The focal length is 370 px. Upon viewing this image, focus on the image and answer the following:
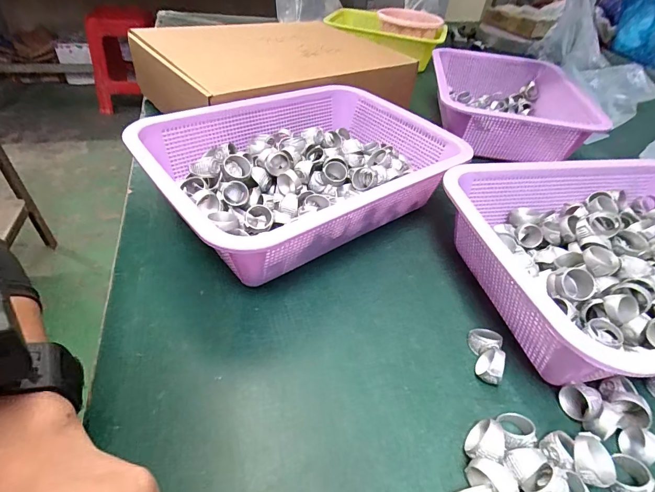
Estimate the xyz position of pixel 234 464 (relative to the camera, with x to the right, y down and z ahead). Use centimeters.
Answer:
(-5.6, 13.2, 22.4)

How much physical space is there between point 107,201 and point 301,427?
4.703 ft

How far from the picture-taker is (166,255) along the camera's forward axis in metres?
0.35

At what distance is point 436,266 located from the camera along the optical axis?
374mm

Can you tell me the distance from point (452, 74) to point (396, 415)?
658 mm

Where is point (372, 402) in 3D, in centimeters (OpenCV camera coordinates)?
(3.2, 11.1, 26.3)

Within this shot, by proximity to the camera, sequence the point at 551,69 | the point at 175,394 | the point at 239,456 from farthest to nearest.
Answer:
the point at 551,69 → the point at 175,394 → the point at 239,456

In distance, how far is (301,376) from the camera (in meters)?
0.27

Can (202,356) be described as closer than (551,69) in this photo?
Yes

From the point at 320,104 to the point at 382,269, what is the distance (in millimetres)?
250

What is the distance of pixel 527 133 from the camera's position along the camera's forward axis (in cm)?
50.1

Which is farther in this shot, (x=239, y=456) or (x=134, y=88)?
(x=134, y=88)

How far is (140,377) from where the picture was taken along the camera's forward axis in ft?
0.85

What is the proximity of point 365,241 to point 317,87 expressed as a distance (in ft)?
0.75

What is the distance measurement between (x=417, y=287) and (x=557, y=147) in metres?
0.34

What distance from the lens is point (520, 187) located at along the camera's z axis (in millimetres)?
389

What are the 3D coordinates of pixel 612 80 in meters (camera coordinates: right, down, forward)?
(0.573, -0.333, 0.746)

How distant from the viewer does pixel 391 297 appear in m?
0.34

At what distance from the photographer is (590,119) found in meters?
0.50

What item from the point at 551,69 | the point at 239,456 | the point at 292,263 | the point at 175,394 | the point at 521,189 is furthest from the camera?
the point at 551,69

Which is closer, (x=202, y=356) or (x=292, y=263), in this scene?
(x=202, y=356)

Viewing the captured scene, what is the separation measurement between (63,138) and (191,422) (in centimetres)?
188.5

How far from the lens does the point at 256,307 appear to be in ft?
1.03
